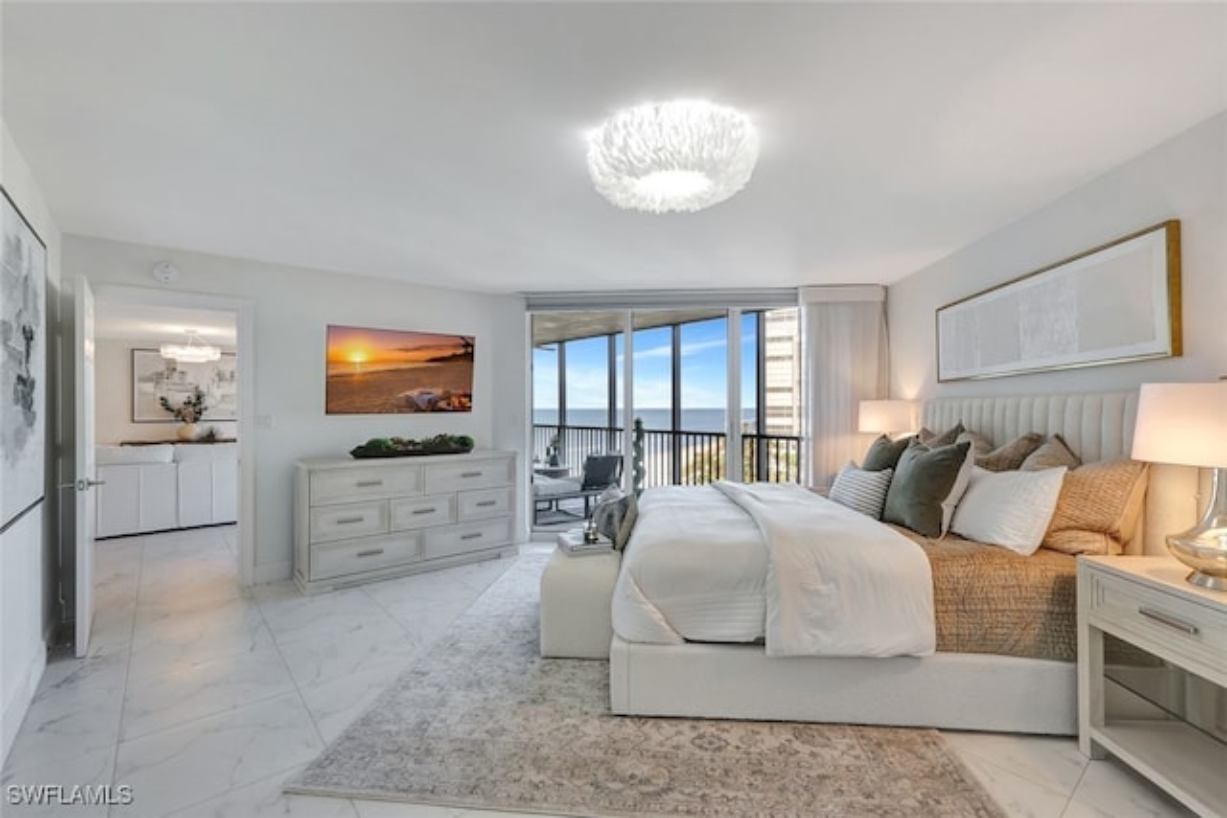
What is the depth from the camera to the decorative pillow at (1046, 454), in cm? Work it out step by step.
Edges: (1020, 466), (1080, 464)
Physical size parallel to the image plane ≈ 27.5 cm
Size in pixels = √((1080 − 1020)² + (466 − 464)²) = 60 px
Focal length ≈ 530 px
Depth = focal length × physical size / size in pixels = 530 × 27.5 / 60 = 242.9 cm
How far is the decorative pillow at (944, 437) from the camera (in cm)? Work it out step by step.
Edges: (918, 440), (965, 431)
Physical size parallel to the image plane ≈ 28.2 cm
Size in pixels = √((965 − 918)² + (440 − 431)²) = 48 px
Depth = focal length × physical size / size in pixels = 530 × 28.2 / 48 = 311.4 cm
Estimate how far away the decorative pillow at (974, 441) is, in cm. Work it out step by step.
Edges: (961, 431), (987, 455)
Physical size parallel to the image plane ≈ 19.3 cm
Size in pixels = √((987 − 961)² + (455 − 431)²) = 35 px
Depth = focal length × physical size / size in pixels = 530 × 19.3 / 35 = 292.3 cm
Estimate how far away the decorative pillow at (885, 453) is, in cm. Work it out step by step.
Edges: (861, 468), (914, 436)
Physical size parallel to the image plane ≈ 36.6 cm
Size in pixels = √((914 − 861)² + (468 − 436)²) = 62 px
Depth = focal length × physical size / size in pixels = 530 × 36.6 / 62 = 312.9 cm
